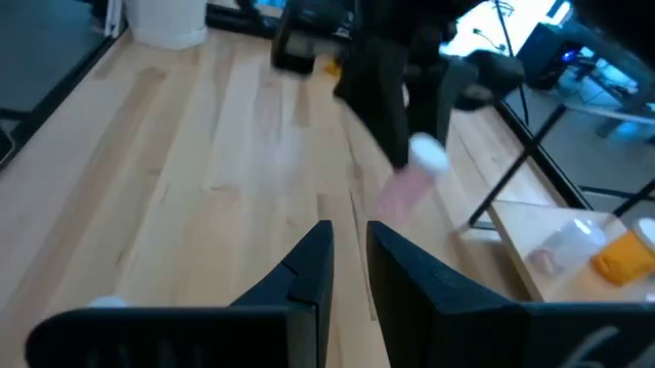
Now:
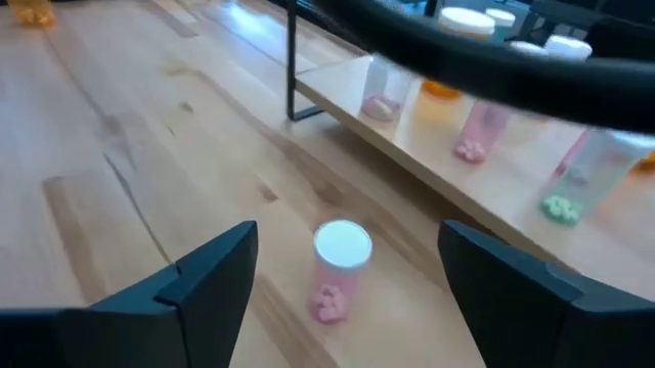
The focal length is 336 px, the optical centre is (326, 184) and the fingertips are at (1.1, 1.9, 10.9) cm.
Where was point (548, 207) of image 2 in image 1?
out of view
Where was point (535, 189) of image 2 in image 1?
out of view
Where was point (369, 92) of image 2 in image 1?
[544, 246]
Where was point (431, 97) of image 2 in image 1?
[595, 275]
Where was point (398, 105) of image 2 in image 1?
[561, 269]
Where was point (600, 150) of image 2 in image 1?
out of view
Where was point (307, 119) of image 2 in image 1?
[481, 230]
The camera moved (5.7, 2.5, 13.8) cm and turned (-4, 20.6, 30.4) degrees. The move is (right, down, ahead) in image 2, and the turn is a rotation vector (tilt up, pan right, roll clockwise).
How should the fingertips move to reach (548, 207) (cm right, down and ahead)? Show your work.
Same point in image 1: out of view, so can't triangulate
Estimated depth ≈ 20.5 cm
Right of the camera ≈ 13.7 cm
Down from the camera ≈ 1.4 cm
From the fingertips = (right, down, depth) - fingertips = (13.7, 1.4, 20.5) - (1.1, 1.9, 10.9) = (12.6, -0.5, 9.6) cm
Would the fingertips close on that exact spot? no
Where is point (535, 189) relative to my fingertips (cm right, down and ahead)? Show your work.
Same point in image 1: out of view, so can't triangulate
Estimated depth ≈ 22.3 cm
Right of the camera ≈ 14.1 cm
Down from the camera ≈ 0.4 cm
From the fingertips = (right, down, depth) - fingertips = (14.1, 0.4, 22.3) - (1.1, 1.9, 10.9) = (13.0, -1.5, 11.4) cm
Would the fingertips close on that exact spot? no
